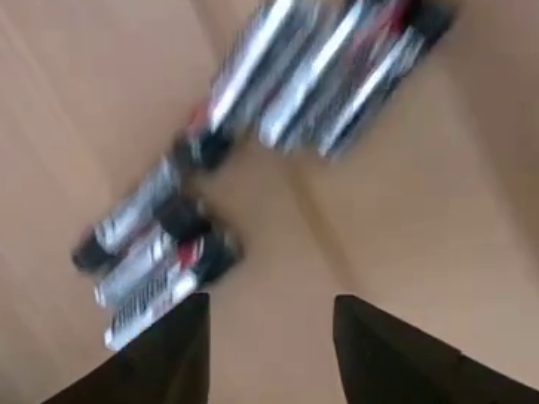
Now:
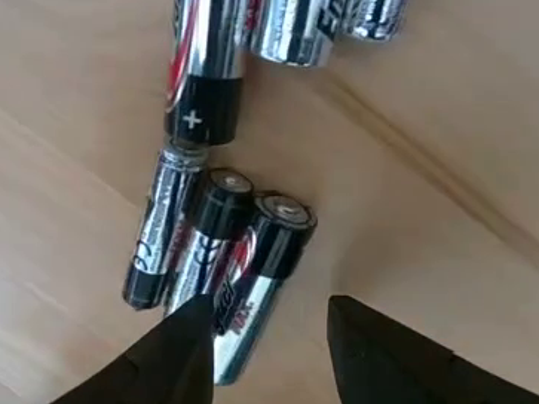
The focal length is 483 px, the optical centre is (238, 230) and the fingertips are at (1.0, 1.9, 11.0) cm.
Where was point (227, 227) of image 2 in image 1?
[184, 233]
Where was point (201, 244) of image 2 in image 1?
[160, 237]
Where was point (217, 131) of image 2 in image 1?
[209, 163]
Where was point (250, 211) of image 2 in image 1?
[206, 229]
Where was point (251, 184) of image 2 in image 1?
[212, 211]
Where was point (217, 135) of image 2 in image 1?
[207, 166]
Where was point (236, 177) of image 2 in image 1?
[205, 203]
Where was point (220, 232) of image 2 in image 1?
[176, 233]
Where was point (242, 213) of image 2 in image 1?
[199, 227]
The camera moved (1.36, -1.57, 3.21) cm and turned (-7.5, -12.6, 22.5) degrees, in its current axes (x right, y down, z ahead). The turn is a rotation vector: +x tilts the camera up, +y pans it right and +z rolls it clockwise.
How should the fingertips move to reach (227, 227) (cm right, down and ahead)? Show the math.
Match in image 1: (184, 233)
Lens distortion: small
With the camera's turn undone = (184, 233) rotated by (7.5, 12.6, -22.5) degrees = (281, 171)
Parallax in y = 171 - 227 = -56 px
Pixels from centre = 171 - 230 = -59 px
Depth = (focal length * move down - pixels from centre * move ahead) / parallax = (483 * (-1.57) - (-59) * 3.21) / (-56) = (-758.31 - (-189.39)) / (-56) = -568.92 / (-56) = 10.2 cm
Right of the camera = (x - centre x) * depth / focal length = (227 - 238) * 10.2 / 483 = -0.2 cm
Down from the camera = (y - centre y) * depth / focal length = (227 - 230) * 10.2 / 483 = -0.1 cm
Offset = (right, down, depth) - fingertips = (-0.2, -0.1, 10.2) - (1.0, 1.9, 11.0) = (-1.2, -2.0, -0.8) cm
Would the fingertips close on that exact spot? no
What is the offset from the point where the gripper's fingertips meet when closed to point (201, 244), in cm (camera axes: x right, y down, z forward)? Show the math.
Match in image 1: (160, 237)
Lens distortion: small
With the camera's turn undone = (160, 237) rotated by (7.5, 12.6, -22.5) degrees = (261, 184)
Parallax in x = 261 - 201 = 60 px
Pixels from centre = 261 - 238 = 23 px
Depth = (focal length * move right - pixels from centre * move ahead) / parallax = (483 * 1.36 - 23 * 3.21) / 60 = (656.88 - 73.83) / 60 = 583.05 / 60 = 9.7 cm
Right of the camera = (x - centre x) * depth / focal length = (201 - 238) * 9.7 / 483 = -0.7 cm
Down from the camera = (y - centre y) * depth / focal length = (244 - 230) * 9.7 / 483 = 0.3 cm
Offset = (right, down, depth) - fingertips = (-0.7, 0.3, 9.7) - (1.0, 1.9, 11.0) = (-1.7, -1.6, -1.3) cm
Would the fingertips close on that exact spot? no
